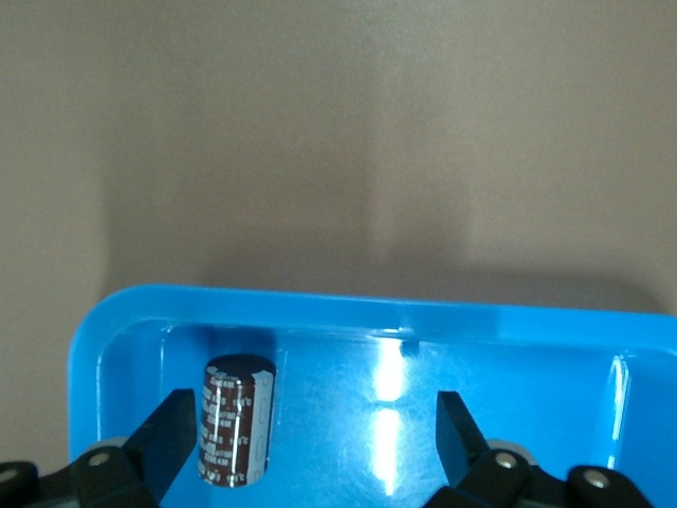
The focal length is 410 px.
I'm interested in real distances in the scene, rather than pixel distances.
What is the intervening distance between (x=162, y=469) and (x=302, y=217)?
0.11m

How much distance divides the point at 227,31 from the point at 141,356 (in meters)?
0.14

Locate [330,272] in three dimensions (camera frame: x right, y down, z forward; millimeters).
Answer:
(-5, 6, 185)

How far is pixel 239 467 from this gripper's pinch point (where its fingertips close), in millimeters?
38

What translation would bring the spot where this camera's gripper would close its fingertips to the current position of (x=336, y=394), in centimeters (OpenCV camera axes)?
(0.8, 0.1, 2.5)

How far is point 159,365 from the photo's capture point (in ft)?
0.61

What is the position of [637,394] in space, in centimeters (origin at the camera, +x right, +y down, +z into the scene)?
(13.3, 6.1, 18.3)

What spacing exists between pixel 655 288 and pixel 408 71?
0.485 feet

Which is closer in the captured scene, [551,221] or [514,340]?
[514,340]

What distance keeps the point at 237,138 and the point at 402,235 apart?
8.4 cm

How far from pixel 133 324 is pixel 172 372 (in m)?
0.04

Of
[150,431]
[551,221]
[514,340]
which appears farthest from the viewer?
[551,221]

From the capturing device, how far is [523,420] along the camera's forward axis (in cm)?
19.0

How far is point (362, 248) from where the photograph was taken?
0.18 m

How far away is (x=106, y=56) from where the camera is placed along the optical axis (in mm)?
173

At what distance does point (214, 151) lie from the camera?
179 mm

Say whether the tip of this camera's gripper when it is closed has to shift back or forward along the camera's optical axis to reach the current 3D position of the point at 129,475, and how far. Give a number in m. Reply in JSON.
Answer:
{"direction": "back", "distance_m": 0.069}

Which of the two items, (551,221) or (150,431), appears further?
(551,221)

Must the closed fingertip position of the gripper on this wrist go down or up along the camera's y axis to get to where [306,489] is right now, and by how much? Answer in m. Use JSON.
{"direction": "down", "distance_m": 0.049}

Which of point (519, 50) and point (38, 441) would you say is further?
point (38, 441)

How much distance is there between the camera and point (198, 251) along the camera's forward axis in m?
0.18

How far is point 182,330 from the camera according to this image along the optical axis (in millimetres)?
186

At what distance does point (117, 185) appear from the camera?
0.18 meters

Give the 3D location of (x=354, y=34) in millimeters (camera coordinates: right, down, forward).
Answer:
(5, -94, 172)

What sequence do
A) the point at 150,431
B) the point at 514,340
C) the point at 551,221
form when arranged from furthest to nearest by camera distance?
the point at 551,221 > the point at 514,340 > the point at 150,431

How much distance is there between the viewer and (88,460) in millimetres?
103

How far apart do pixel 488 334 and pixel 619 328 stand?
50 mm
